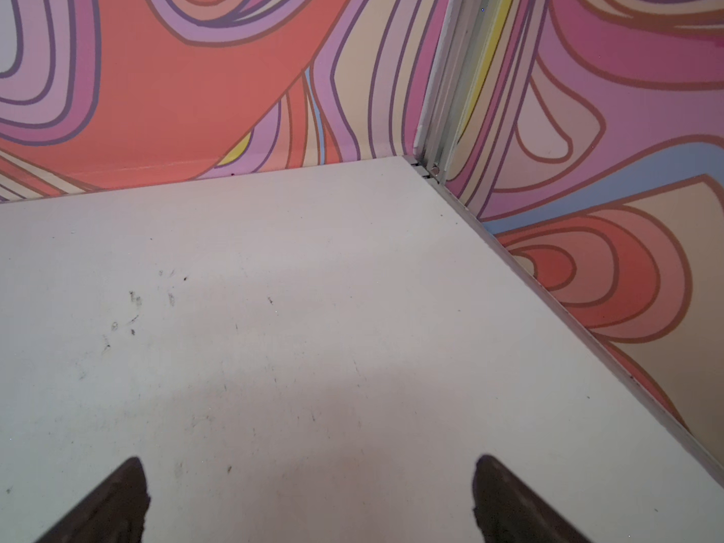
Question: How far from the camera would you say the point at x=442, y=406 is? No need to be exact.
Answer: 218 millimeters.

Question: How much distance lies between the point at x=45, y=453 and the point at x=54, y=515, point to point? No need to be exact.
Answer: 33 millimeters.

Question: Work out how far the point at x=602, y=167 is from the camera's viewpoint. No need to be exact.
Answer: 299 millimeters.

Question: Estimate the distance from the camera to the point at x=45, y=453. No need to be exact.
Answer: 157 millimeters.

